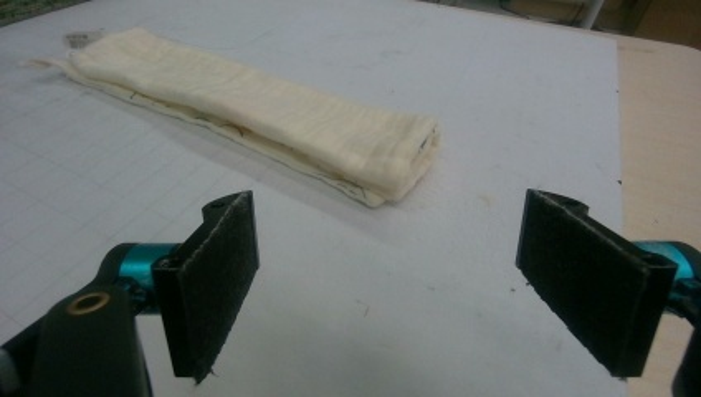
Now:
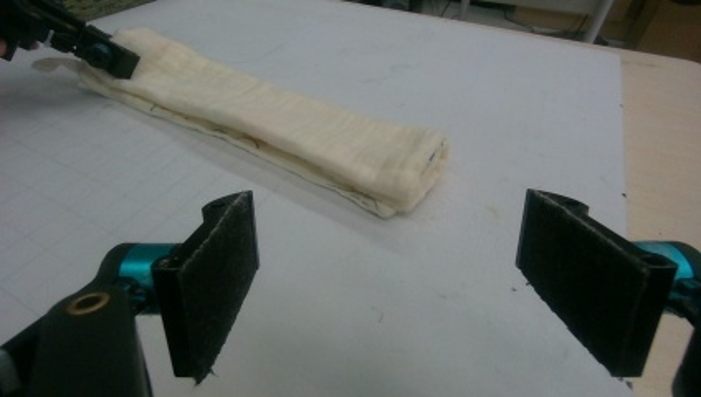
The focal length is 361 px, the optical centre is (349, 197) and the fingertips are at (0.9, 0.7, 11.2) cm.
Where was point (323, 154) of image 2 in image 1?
[310, 142]
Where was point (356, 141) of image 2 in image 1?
[344, 128]
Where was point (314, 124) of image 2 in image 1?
[302, 111]
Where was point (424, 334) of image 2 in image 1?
[412, 328]
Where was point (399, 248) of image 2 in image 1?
[387, 239]
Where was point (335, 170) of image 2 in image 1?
[322, 158]
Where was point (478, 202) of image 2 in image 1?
[470, 190]
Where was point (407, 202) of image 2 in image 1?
[397, 191]
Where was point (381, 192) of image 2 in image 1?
[369, 181]
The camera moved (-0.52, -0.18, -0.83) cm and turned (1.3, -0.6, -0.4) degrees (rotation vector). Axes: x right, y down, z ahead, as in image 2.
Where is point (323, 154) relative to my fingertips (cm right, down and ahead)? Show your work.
Same point in image 1: (310, 142)
Lens distortion: small, but the shift is too small to rely on once the turn is undone
Estimated depth ≈ 21.8 cm
Right of the camera = (x − centre x) × depth ÷ focal length = (323 − 349) × 21.8 ÷ 361 = -1.6 cm
Down from the camera = (y − centre y) × depth ÷ focal length = (154 − 197) × 21.8 ÷ 361 = -2.6 cm
Offset = (right, down, depth) − fingertips = (-1.6, -2.6, 21.8) − (0.9, 0.7, 11.2) = (-2.5, -3.3, 10.6) cm
Between the fingers? no
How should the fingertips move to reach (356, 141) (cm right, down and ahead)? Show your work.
Same point in image 1: (344, 128)
Lens distortion: small
Without the rotation = (344, 128) rotated by (-1.3, 0.6, 0.4) degrees = (348, 136)
Parallax in x = 348 − 356 = -8 px, too small to triangulate
Estimated depth ≈ 23.6 cm
Right of the camera = (x − centre x) × depth ÷ focal length = (356 − 349) × 23.6 ÷ 361 = 0.5 cm
Down from the camera = (y − centre y) × depth ÷ focal length = (141 − 197) × 23.6 ÷ 361 = -3.7 cm
Offset = (right, down, depth) − fingertips = (0.5, -3.7, 23.6) − (0.9, 0.7, 11.2) = (-0.4, -4.4, 12.4) cm
Between the fingers? no
